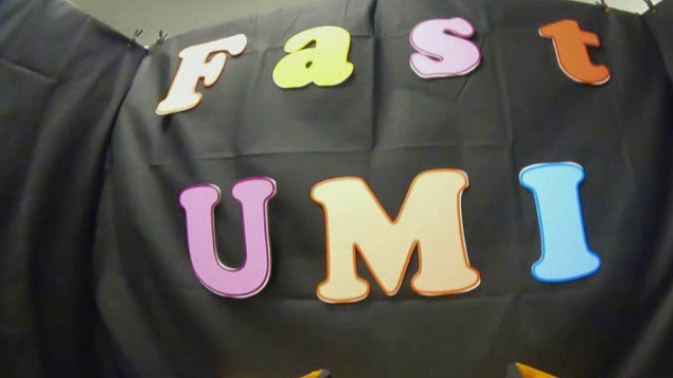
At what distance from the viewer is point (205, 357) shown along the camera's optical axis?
29.92 inches

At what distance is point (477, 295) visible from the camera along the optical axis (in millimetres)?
610

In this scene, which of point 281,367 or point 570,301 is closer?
point 570,301

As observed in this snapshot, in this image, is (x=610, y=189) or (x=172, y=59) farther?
(x=172, y=59)

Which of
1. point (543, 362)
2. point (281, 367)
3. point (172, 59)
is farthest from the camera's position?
point (172, 59)

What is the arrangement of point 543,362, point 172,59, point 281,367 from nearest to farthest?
point 543,362 → point 281,367 → point 172,59

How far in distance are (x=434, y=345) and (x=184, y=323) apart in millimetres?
643

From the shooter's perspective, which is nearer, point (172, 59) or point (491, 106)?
point (491, 106)

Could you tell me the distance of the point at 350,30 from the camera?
82.2 centimetres

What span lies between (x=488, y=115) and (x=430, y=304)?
1.599 feet

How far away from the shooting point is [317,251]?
2.321ft

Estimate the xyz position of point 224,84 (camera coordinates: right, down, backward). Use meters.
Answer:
(-0.324, -0.328, -0.869)

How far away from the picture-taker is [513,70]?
2.283ft

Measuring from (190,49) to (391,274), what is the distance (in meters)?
0.98

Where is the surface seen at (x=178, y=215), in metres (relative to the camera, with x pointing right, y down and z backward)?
(-0.423, 0.065, -0.830)

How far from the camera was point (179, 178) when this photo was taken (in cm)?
84.5

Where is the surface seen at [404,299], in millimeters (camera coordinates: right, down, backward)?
(131, 253, -644)

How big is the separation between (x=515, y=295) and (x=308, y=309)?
1.449 ft

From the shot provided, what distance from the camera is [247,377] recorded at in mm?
717

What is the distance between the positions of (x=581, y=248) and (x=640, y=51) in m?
0.72

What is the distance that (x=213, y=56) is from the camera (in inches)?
36.11

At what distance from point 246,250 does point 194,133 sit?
1.284ft

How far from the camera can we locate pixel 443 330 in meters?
0.61
